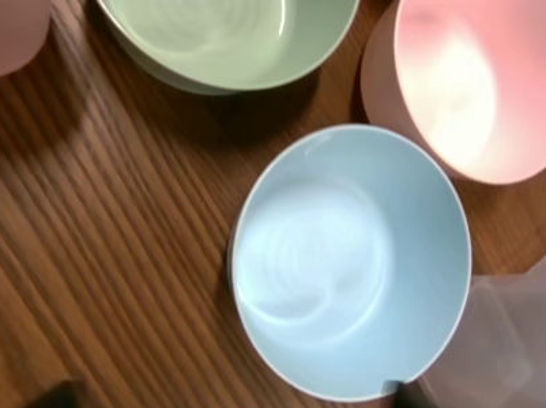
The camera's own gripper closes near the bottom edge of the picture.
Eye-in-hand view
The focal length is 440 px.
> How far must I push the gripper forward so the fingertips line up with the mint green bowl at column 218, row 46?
16.6 cm
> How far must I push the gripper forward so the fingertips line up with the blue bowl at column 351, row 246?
14.1 cm
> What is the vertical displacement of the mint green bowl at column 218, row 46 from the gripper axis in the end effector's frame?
up: 6.5 cm
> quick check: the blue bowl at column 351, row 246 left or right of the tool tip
right
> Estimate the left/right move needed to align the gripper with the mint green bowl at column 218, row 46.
left: 0.8 cm
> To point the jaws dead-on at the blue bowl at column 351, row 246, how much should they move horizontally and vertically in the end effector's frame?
right: 6.2 cm; down: 3.2 cm
